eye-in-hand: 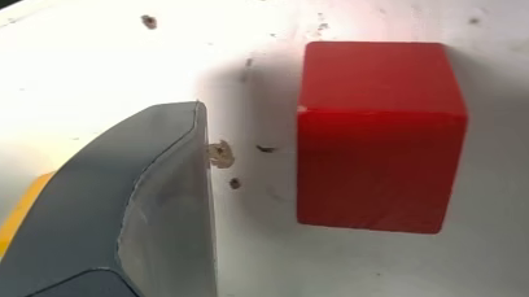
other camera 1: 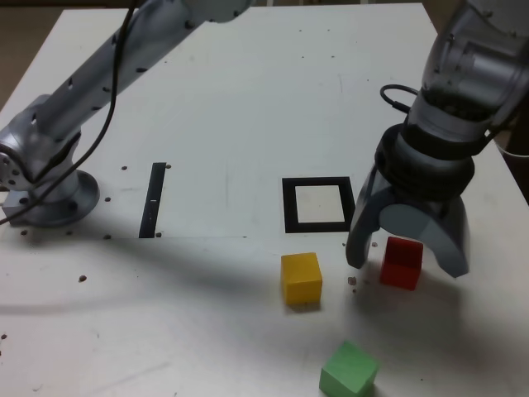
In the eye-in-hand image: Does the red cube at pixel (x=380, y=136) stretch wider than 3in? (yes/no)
no
